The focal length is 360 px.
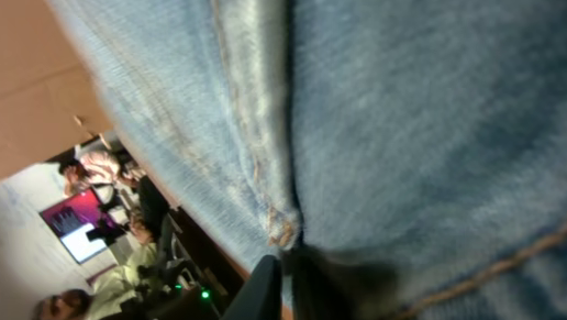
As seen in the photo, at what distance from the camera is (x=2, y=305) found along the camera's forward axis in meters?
3.474

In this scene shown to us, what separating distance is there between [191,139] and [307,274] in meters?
0.056

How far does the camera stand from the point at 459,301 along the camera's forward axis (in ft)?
0.217

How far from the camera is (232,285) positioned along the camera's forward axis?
1.224 feet

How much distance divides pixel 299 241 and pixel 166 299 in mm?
328

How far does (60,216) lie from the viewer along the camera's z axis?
99.36 inches

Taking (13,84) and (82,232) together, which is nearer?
(13,84)

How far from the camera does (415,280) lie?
72 millimetres

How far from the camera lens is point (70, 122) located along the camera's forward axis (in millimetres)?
742

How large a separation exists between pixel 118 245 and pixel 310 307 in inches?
107.57

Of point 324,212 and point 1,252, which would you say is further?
point 1,252

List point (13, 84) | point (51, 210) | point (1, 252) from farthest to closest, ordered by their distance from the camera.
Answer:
1. point (1, 252)
2. point (51, 210)
3. point (13, 84)

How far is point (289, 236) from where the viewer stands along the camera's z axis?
0.094 meters

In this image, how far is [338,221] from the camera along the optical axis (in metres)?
0.079

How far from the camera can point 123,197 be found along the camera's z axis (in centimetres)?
270.0

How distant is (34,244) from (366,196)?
440.0cm

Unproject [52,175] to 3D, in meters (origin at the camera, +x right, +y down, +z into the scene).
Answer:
(-2.378, 0.157, 3.669)

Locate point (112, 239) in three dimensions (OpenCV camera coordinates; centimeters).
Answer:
(-117.9, 54.5, 248.6)

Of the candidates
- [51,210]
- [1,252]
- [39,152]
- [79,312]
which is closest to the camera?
[39,152]

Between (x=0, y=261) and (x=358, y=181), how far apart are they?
14.763 feet

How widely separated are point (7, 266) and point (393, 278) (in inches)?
176.85

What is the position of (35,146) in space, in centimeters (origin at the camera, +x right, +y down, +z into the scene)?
(-50.3, -2.7, 72.2)

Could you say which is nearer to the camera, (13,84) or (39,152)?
(13,84)
